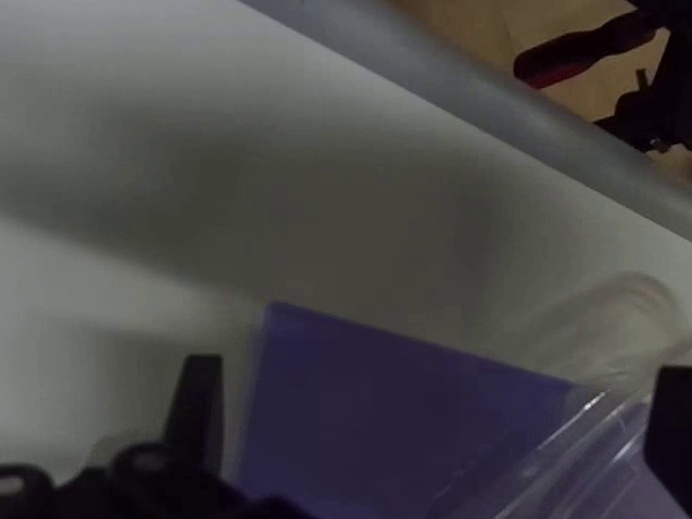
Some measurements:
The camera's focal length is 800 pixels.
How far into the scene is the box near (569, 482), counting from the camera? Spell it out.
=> thirty-two centimetres
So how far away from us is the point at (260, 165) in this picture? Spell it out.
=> twenty-five centimetres
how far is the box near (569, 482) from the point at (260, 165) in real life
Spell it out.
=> eighteen centimetres
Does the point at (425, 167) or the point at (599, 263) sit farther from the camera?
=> the point at (599, 263)
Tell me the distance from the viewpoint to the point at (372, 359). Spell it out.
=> twenty-seven centimetres
